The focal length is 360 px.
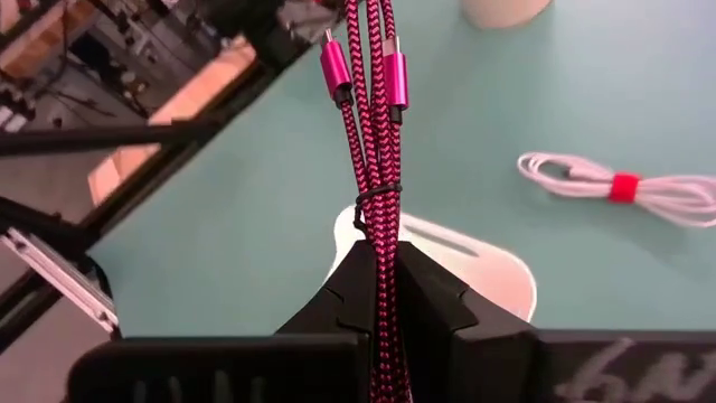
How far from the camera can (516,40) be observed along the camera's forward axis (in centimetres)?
36.9

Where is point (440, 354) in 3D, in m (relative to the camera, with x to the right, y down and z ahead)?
(0.015, 0.028, 0.066)

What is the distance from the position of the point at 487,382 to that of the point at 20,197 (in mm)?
543

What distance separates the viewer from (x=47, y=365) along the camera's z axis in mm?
437

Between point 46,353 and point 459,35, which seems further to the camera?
point 46,353

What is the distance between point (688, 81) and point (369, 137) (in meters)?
0.327

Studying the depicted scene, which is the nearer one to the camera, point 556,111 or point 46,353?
point 556,111

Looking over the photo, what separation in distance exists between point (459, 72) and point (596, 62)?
0.122 metres

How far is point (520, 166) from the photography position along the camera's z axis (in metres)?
0.299

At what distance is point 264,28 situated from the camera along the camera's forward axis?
44.5 centimetres

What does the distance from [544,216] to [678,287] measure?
0.090 m

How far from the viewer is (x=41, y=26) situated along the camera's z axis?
1161 millimetres

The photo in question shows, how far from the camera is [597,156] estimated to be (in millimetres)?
288

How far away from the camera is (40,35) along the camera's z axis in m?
1.162

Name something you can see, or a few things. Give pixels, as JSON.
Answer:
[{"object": "thin black tie", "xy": [382, 190]}]

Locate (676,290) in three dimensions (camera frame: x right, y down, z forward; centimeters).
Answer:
(20.6, 5.9, 23.2)

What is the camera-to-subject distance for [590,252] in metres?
0.261

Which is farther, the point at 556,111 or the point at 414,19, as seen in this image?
the point at 414,19
